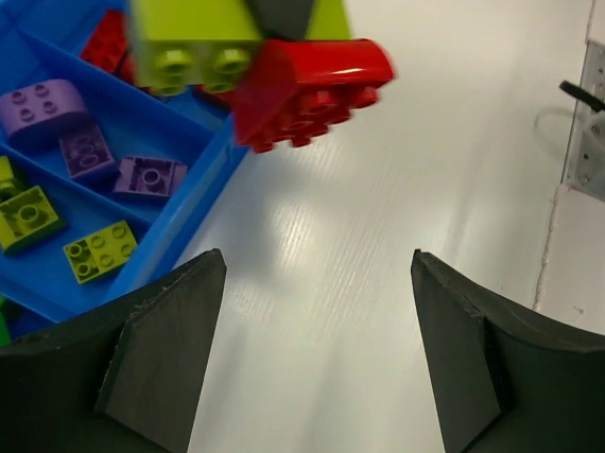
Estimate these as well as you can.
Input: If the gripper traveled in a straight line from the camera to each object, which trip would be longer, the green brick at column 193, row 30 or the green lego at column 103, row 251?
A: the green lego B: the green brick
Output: A
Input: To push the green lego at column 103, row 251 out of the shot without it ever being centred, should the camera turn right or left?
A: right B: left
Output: A
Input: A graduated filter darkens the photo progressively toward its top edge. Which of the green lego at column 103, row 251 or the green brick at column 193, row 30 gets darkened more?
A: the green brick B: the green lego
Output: A
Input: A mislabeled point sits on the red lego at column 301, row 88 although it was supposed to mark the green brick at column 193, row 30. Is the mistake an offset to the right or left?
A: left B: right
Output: B
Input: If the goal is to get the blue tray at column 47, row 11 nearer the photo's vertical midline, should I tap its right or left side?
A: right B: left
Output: B
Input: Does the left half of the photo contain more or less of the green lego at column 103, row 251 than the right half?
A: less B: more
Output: B
